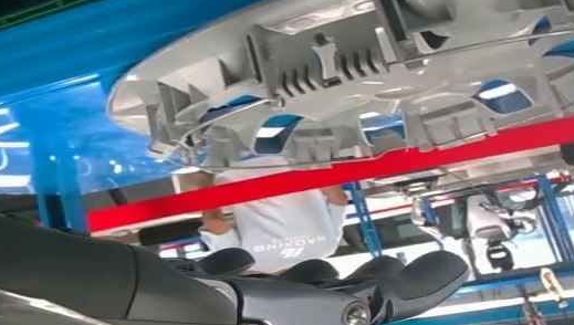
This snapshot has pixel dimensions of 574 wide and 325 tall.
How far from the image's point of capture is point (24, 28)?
0.19m

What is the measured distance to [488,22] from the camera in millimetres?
189

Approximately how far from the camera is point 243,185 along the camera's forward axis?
529 millimetres

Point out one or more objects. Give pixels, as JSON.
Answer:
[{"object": "person", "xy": [293, 222]}]

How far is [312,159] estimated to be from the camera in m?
0.38
